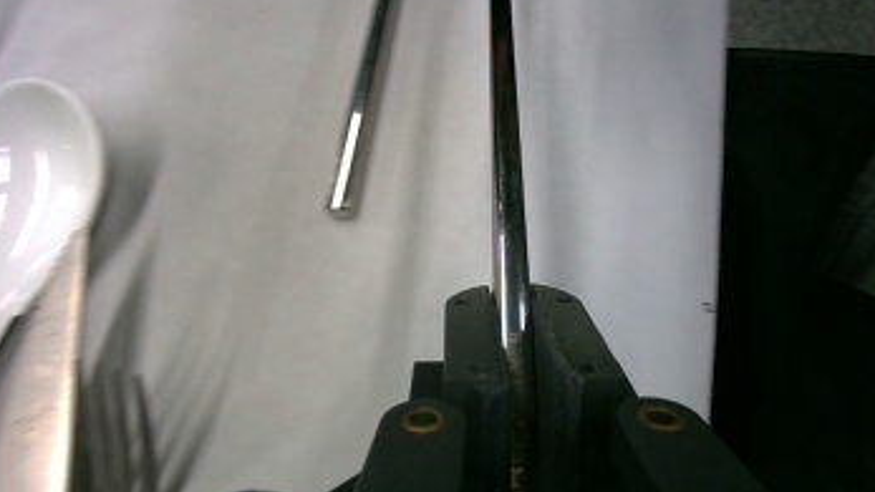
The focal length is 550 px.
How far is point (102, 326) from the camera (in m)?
0.155
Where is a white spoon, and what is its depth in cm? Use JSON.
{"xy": [34, 147], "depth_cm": 15.5}
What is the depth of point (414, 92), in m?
0.174
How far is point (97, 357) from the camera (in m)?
0.153
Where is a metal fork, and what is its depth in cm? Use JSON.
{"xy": [119, 425], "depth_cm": 14.7}
